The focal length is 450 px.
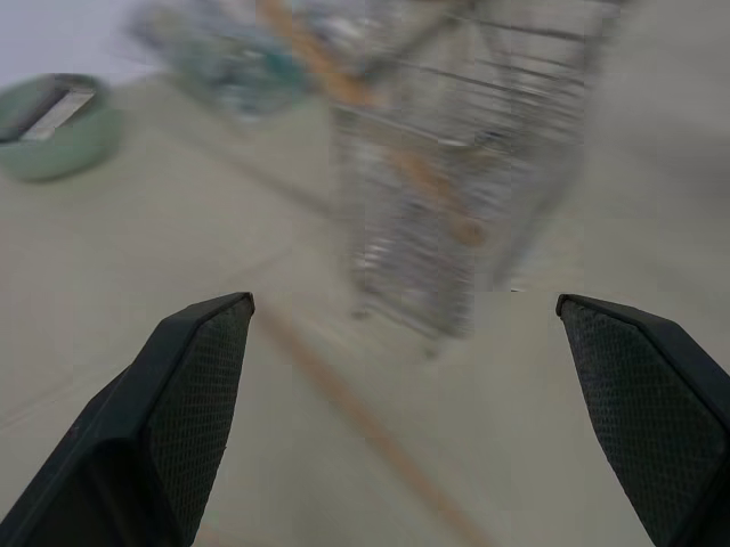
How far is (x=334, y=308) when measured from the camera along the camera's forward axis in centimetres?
29.2

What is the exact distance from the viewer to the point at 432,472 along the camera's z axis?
0.725 feet

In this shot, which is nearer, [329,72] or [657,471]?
[657,471]

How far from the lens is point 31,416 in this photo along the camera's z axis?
26.0cm

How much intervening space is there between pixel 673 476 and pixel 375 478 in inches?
6.91

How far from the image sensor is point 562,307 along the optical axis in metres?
0.104

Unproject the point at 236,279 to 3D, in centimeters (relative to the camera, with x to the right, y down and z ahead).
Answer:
(-9.1, 0.3, 31.7)

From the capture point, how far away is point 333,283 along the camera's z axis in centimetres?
30.5

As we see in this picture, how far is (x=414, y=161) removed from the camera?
19.6 cm

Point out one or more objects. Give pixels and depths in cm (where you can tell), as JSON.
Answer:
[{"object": "chopstick", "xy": [365, 421], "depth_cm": 24.0}, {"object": "basket", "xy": [455, 170]}]

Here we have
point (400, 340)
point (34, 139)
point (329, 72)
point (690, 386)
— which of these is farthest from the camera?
point (34, 139)

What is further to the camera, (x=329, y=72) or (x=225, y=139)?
(x=225, y=139)

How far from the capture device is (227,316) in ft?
0.285

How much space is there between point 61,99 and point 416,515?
496 millimetres

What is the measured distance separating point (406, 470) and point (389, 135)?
16.0 centimetres

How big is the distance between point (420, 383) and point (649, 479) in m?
0.185

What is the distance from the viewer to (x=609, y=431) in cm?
8.3

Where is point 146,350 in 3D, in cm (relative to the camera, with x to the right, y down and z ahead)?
(-3.4, 1.2, 6.9)
